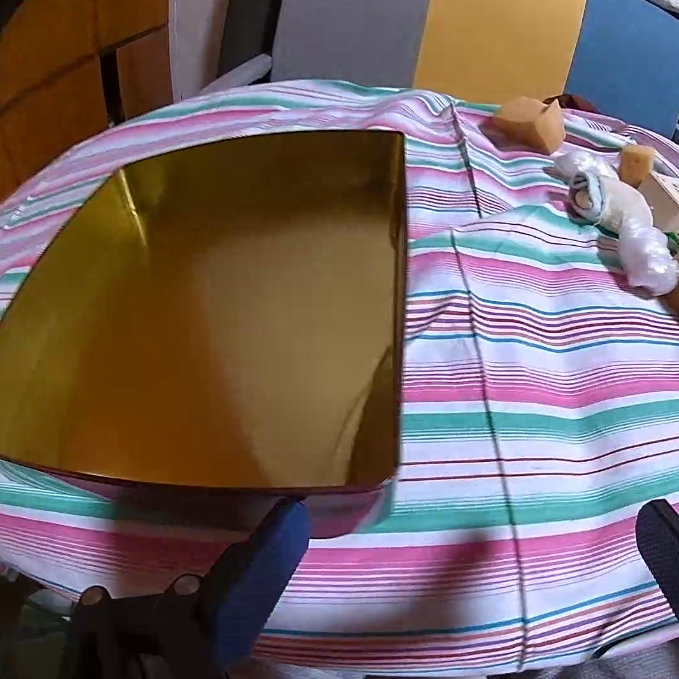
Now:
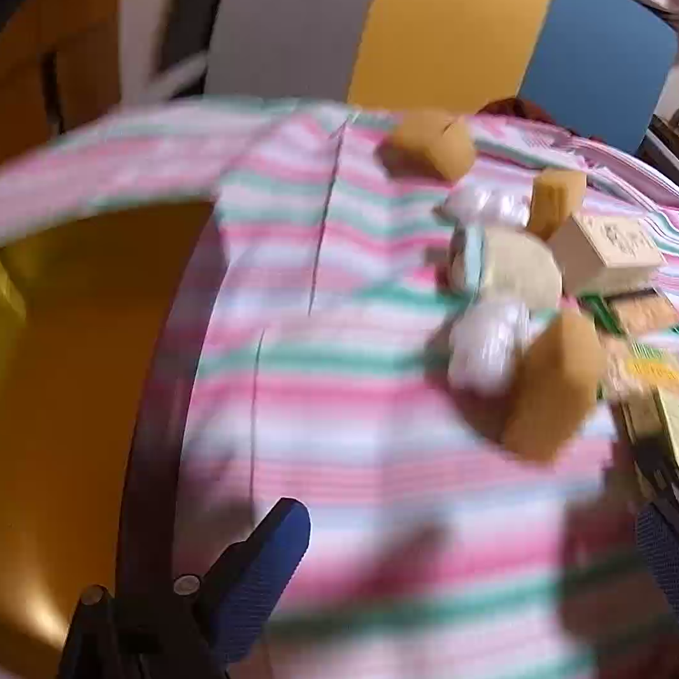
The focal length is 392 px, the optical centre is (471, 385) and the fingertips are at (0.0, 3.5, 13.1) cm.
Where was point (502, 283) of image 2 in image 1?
[615, 213]
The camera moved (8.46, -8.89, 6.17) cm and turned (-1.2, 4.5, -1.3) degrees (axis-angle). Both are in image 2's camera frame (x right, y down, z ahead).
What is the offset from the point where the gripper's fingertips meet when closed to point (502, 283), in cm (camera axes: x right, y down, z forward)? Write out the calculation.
Match in image 1: (615, 213)
Lens distortion: too large to triangulate
Estimated depth ≈ 24.0 cm
Right of the camera ≈ 1.9 cm
Down from the camera ≈ -6.4 cm
Offset = (right, down, depth) - fingertips = (1.9, -6.4, 24.0) - (0.0, 3.5, 13.1) = (1.9, -9.9, 10.9) cm
Is that point where the fingertips would close? no
